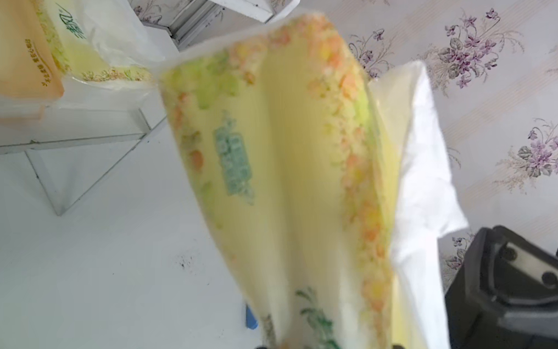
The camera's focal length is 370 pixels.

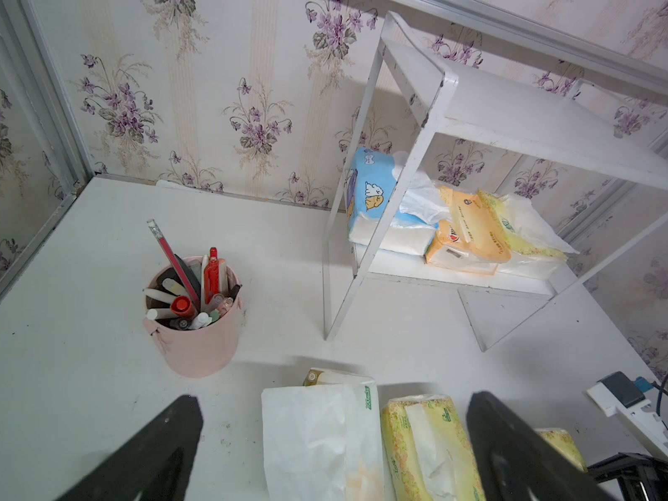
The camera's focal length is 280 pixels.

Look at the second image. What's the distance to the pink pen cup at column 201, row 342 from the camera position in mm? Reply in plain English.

Close to 298 mm.

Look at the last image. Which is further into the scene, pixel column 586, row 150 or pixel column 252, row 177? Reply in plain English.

It's pixel column 252, row 177.

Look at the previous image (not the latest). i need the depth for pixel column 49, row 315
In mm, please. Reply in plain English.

Estimated at 411 mm.

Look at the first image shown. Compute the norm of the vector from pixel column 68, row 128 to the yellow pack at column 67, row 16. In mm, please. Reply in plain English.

Around 90 mm.

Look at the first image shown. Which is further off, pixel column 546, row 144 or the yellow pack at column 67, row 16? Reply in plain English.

I think pixel column 546, row 144.

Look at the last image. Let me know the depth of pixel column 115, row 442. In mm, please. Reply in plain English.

Approximately 302 mm.

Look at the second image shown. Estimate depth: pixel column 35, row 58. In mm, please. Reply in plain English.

401 mm from the camera.

